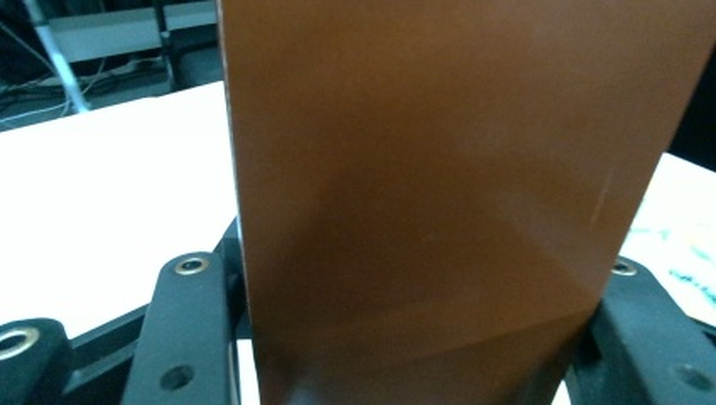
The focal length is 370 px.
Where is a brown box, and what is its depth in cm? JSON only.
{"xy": [439, 184], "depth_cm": 5.5}
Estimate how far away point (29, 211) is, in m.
0.274
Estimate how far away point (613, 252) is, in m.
0.062
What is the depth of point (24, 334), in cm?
6.0
